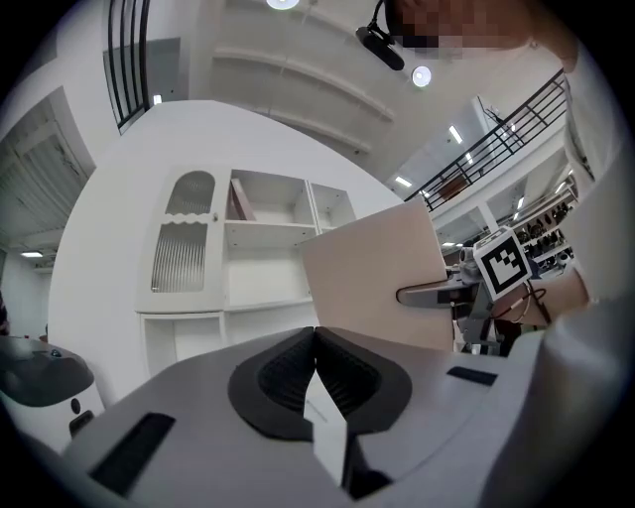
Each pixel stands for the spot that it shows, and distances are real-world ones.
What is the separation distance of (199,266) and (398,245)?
1.724 feet

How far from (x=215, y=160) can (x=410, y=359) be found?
48.20 inches

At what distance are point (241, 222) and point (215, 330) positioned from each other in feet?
1.504

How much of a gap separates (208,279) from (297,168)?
1.059 metres

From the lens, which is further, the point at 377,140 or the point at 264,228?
the point at 377,140

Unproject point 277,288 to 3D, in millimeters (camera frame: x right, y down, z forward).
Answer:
(-195, 168, 705)

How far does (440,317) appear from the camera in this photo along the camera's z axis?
0.175m

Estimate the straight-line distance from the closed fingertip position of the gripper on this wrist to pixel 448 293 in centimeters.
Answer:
17.2

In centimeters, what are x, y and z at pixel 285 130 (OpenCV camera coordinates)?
(-33.7, -129.9, 129.4)

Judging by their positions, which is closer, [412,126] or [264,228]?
[264,228]

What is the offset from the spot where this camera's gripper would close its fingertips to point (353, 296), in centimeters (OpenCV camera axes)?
(5.3, 1.8, 13.4)

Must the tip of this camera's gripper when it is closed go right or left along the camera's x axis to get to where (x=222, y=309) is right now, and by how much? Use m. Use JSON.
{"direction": "left", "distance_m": 0.283}

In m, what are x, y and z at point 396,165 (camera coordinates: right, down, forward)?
(2.621, -2.948, 4.210)

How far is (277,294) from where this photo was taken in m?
0.693

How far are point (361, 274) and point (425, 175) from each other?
22.318 feet

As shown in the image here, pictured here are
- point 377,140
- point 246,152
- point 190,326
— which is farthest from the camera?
point 377,140

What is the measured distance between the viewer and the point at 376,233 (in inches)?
8.87

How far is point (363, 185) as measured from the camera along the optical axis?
1.474 metres

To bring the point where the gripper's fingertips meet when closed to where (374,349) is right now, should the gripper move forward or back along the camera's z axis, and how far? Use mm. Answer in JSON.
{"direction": "back", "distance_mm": 39}

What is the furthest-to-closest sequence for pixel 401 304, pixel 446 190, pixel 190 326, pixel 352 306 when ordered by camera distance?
pixel 446 190, pixel 190 326, pixel 352 306, pixel 401 304

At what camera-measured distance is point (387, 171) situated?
175.51 inches

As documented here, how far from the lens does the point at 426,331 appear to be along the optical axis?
0.602 ft

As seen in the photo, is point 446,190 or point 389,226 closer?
point 389,226

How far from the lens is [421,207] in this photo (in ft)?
0.644

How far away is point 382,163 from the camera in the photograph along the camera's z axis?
4.453 metres

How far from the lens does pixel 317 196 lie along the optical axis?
859 mm

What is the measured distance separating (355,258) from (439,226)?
3.897 meters
